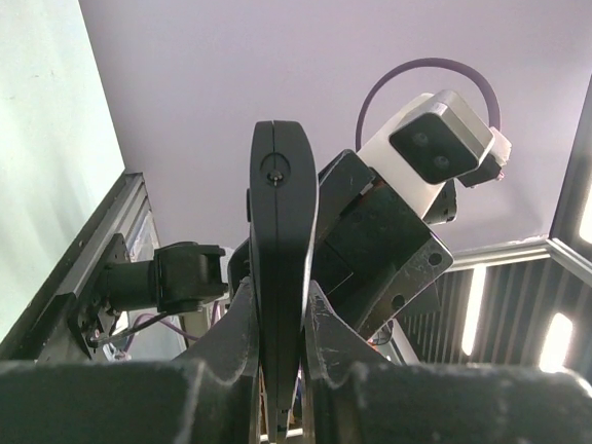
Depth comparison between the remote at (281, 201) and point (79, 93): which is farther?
That's point (79, 93).
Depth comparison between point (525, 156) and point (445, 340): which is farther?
That's point (445, 340).
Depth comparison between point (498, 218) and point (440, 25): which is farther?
That's point (498, 218).
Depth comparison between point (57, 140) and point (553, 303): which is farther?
That's point (553, 303).
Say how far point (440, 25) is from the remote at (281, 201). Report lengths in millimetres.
About 770 mm apart.
